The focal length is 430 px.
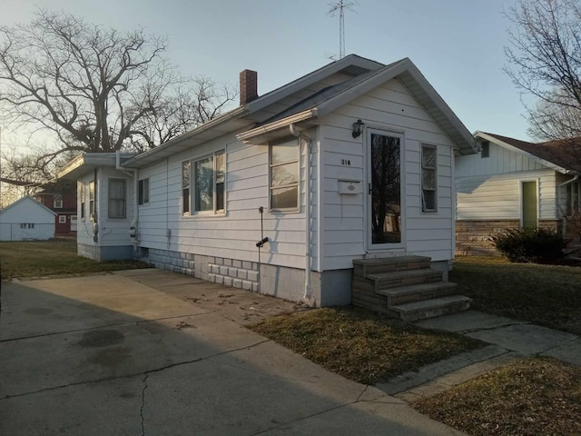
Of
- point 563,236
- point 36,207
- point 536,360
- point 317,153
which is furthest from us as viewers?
point 36,207

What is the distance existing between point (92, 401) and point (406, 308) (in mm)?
4060

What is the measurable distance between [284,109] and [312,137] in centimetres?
183

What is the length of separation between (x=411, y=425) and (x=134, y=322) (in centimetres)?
420

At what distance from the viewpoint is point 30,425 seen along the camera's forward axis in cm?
320

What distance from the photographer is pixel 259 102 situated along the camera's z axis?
306 inches

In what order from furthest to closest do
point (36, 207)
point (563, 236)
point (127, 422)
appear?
point (36, 207), point (563, 236), point (127, 422)

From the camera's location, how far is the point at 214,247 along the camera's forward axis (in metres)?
9.73

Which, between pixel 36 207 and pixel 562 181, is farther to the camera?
pixel 36 207

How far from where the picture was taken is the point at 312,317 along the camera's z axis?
6.02 meters

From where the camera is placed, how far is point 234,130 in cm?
889

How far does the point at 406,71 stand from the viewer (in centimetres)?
755

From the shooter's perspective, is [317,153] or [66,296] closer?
[317,153]

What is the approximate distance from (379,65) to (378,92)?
1717mm

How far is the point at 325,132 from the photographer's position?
264 inches

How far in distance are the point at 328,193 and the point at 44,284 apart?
680 cm

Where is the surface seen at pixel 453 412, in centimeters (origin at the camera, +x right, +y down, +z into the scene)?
(130, 155, 344)

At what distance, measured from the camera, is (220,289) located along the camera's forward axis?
8.88 m

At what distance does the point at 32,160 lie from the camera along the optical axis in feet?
93.0

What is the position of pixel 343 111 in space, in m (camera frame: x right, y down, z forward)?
(0.86, -1.72, 6.96)

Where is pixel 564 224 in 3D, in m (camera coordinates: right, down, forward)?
(9.43, 0.23, 14.90)

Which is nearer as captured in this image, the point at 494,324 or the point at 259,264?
the point at 494,324

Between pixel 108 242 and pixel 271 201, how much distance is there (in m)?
8.66
